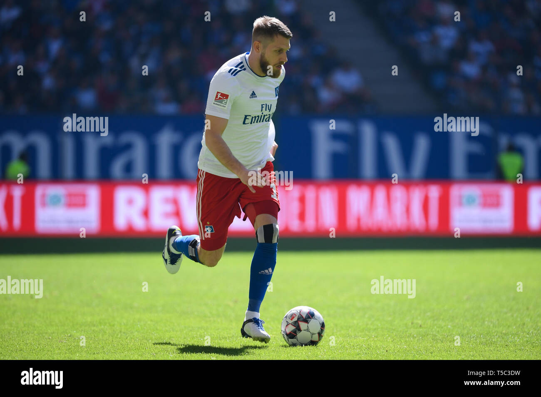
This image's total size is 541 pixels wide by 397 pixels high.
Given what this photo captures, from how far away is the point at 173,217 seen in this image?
45.0 ft

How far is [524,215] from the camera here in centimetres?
1416

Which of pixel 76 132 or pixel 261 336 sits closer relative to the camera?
pixel 261 336

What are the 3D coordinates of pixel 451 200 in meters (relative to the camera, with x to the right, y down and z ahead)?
(3.72, 0.05, 14.06)

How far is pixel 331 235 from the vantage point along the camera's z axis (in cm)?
1428

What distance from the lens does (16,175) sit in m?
15.9

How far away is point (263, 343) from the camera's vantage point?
17.7 ft

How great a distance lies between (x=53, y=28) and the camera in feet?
61.4

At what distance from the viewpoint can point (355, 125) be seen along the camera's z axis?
669 inches

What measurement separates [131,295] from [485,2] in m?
16.7

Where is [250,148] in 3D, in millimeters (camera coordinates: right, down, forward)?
(-169, -424, 5848)

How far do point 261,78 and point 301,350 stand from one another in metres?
2.19

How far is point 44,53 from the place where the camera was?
18422mm

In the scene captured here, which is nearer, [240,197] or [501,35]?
[240,197]

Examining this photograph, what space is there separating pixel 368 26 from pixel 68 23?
920 centimetres

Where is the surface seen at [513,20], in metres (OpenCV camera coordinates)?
(7.25, -5.32, 20.42)

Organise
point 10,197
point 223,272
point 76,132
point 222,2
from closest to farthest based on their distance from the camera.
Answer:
point 223,272, point 10,197, point 76,132, point 222,2

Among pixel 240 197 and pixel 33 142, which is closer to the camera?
pixel 240 197

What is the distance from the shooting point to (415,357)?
486 centimetres

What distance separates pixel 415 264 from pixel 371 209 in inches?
128

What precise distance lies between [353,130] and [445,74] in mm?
4355

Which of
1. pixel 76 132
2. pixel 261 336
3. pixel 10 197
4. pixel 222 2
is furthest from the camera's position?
pixel 222 2

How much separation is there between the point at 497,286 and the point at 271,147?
4.11 m
